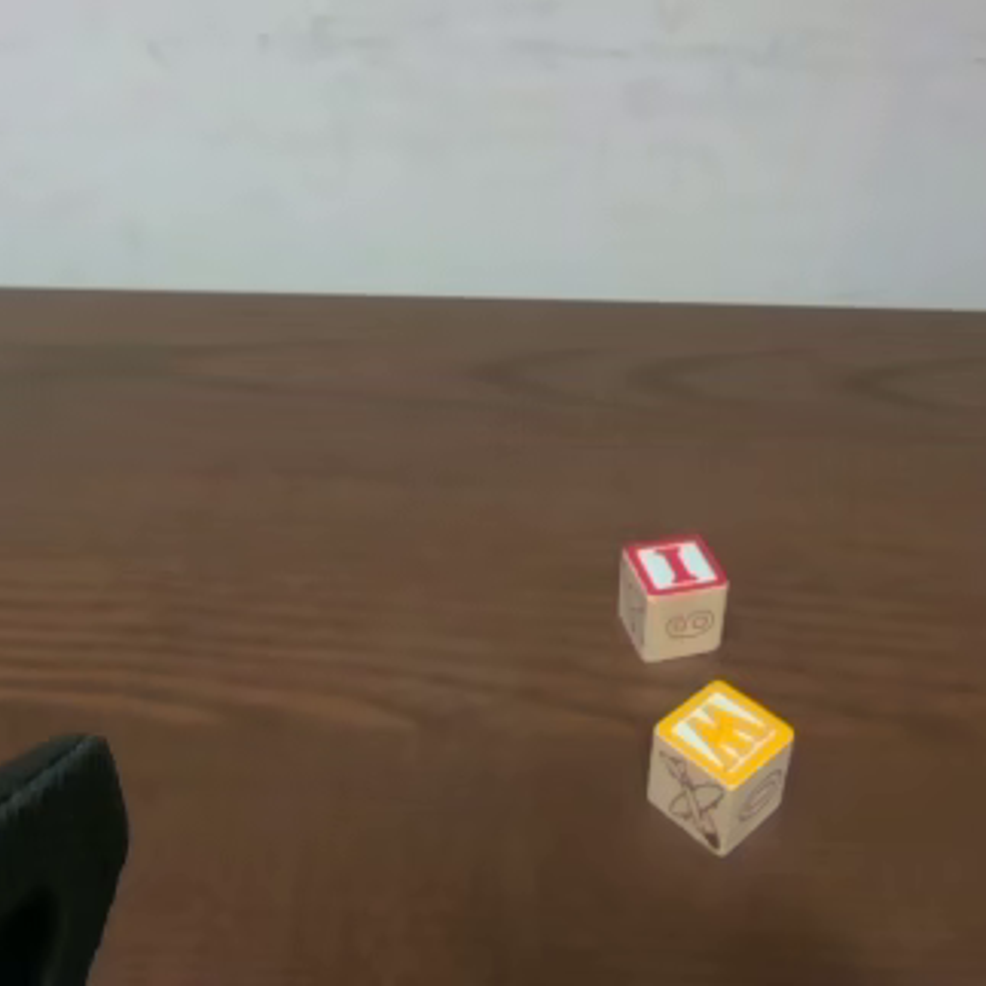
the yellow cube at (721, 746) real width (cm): 4.3
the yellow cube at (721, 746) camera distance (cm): 27.6
